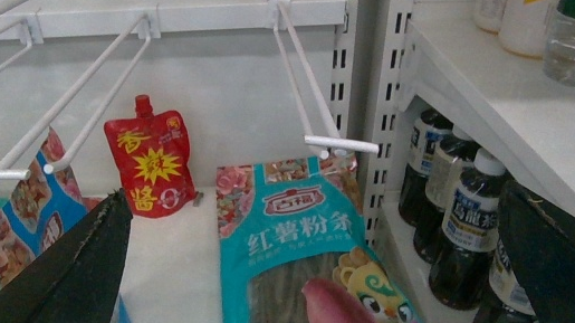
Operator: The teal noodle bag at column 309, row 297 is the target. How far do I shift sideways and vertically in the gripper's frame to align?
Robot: right by 0.029 meters; down by 0.303 meters
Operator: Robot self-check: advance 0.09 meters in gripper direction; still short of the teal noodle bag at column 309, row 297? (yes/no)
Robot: yes
